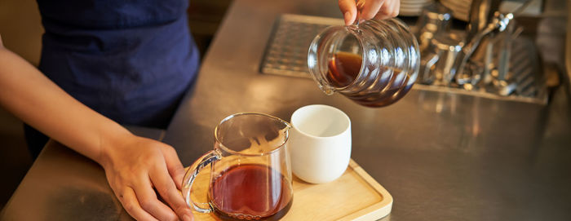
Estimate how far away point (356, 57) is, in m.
0.814
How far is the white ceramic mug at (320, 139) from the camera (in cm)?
77.7
